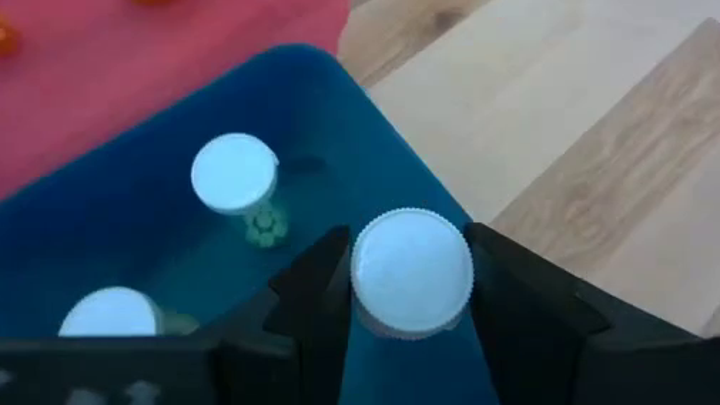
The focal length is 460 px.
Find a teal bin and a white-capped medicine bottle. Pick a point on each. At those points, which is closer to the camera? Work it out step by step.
Teal bin: pixel (103, 224), depth ≈ 17.4 cm
White-capped medicine bottle: pixel (412, 270), depth ≈ 9.1 cm
Depths: 9.1 < 17.4
Answer: white-capped medicine bottle
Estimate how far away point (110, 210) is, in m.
0.170
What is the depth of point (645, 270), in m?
0.203
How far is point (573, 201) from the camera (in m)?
0.215
